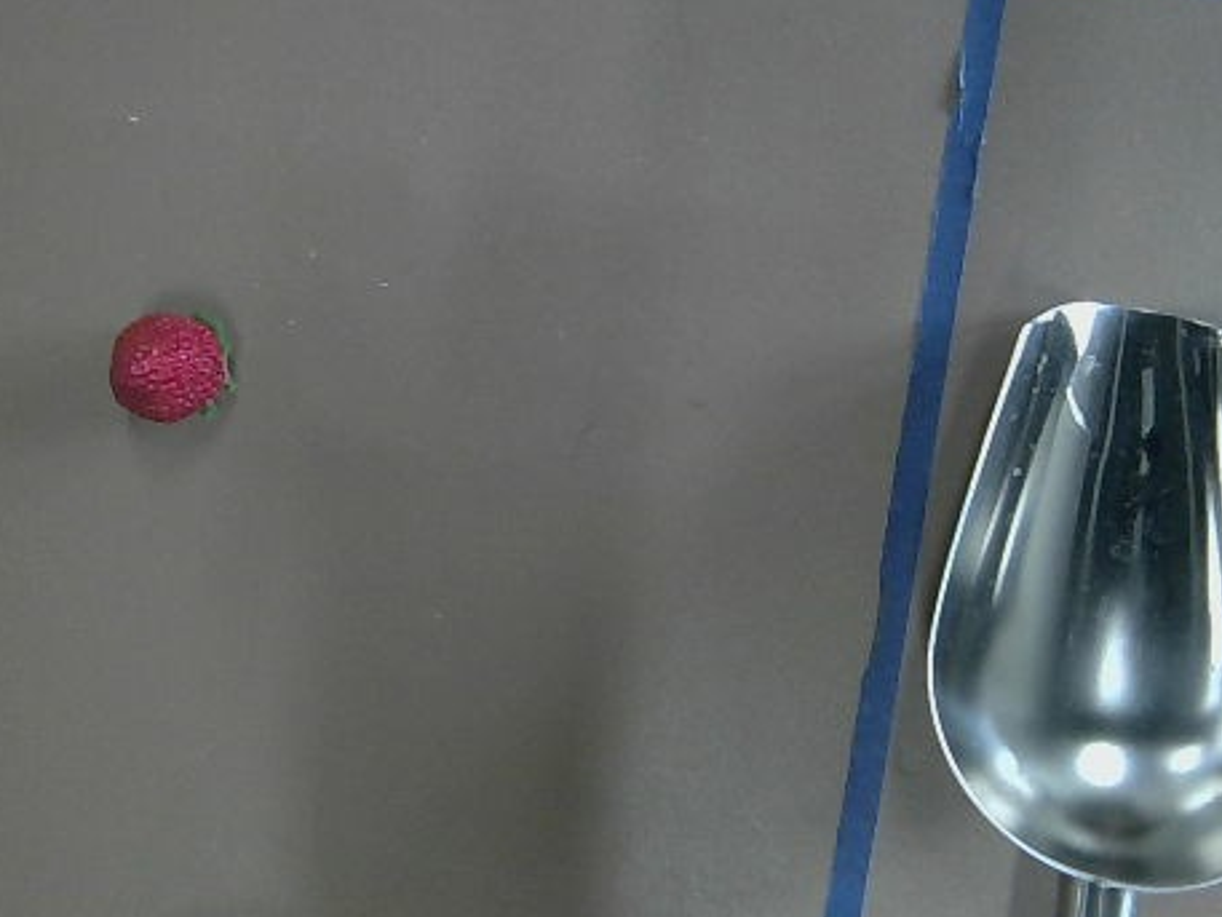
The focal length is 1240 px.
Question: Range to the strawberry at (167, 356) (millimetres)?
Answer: 341 millimetres.

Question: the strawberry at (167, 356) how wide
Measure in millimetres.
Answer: 31 millimetres.

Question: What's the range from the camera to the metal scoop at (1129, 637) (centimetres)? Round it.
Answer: 31 centimetres.

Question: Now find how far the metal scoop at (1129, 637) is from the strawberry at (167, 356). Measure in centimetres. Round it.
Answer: 27 centimetres.

